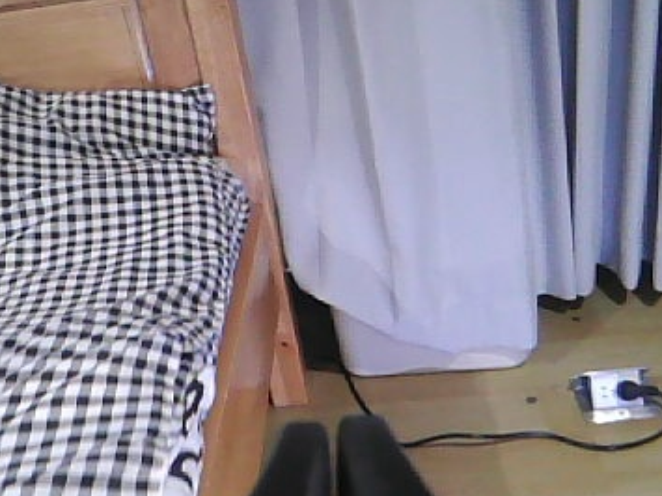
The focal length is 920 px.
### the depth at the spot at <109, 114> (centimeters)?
about 129.4cm

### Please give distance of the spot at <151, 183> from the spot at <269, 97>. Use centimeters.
about 32.9cm

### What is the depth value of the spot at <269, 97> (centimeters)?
about 142.4cm

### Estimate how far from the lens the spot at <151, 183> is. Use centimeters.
about 116.3cm

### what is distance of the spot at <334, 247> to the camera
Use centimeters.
about 146.7cm

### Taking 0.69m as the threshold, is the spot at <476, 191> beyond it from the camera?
yep

